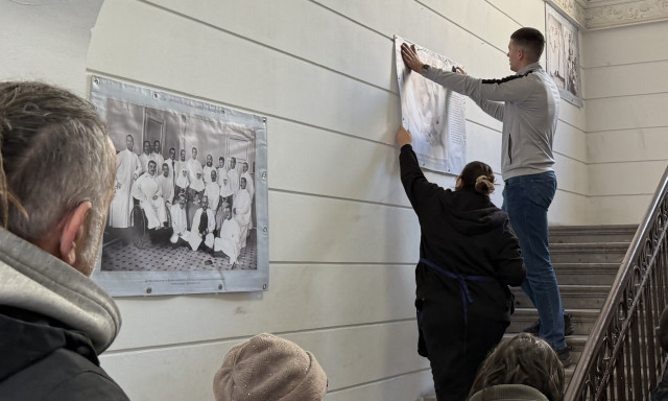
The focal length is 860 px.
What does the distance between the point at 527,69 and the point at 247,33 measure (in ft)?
5.87

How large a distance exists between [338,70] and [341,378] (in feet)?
5.07

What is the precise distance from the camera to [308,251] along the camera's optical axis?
13.6 feet

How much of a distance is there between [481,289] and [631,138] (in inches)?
196

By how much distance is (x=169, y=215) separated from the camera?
339cm

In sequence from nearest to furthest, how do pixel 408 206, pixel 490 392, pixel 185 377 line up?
pixel 490 392
pixel 185 377
pixel 408 206

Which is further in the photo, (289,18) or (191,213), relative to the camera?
(289,18)

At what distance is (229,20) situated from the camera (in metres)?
3.75

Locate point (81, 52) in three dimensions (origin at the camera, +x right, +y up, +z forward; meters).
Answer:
(-0.72, 0.43, 2.54)

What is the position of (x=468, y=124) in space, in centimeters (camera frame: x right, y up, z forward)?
(90, 51, 574)

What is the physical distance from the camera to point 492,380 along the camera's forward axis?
229 cm

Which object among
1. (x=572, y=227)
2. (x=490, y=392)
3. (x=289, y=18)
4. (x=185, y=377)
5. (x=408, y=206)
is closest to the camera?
(x=490, y=392)

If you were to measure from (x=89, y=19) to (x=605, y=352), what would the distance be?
7.65 ft

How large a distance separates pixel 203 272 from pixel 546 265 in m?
1.93

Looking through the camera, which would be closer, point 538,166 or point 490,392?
point 490,392

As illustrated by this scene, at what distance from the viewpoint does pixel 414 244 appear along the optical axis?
16.6 feet

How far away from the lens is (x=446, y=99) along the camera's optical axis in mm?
5465

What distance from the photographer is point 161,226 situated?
3347 mm

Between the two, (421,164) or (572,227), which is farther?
(572,227)

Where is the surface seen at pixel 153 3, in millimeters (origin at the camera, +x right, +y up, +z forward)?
(-689, 761, 3379)

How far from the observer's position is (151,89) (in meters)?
3.34

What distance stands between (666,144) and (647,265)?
15.3ft

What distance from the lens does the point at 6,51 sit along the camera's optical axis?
7.67 ft
